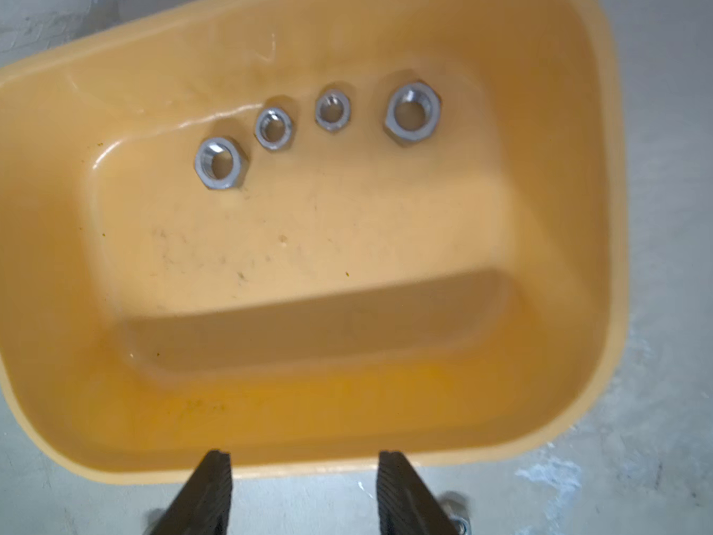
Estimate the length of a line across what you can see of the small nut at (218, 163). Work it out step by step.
Real size ≈ 2.7 cm
Endpoints: (194, 163), (246, 163)
Size in pixels = 246 − 194 = 52 px
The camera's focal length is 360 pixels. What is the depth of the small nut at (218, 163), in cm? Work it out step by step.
Depth = focal length × real size / size in pixels = 360 × 2.7 / 52 = 18.7 cm
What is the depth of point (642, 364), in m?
0.180
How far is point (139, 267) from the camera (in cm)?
20.9
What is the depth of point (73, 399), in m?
0.178
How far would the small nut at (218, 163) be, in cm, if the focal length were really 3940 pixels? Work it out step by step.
Depth = focal length × real size / size in pixels = 3940 × 2.7 / 52 = 204.6 cm
